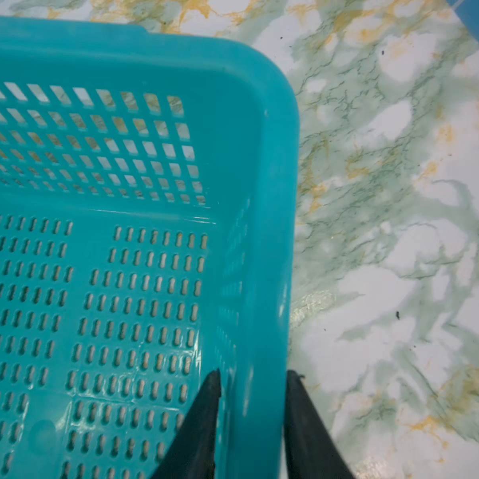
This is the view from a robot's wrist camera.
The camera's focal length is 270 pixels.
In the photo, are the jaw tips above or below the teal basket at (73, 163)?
below

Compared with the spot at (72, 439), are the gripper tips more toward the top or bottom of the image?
top

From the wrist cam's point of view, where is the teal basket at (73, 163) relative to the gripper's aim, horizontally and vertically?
10.5 centimeters left; 5.0 centimeters up

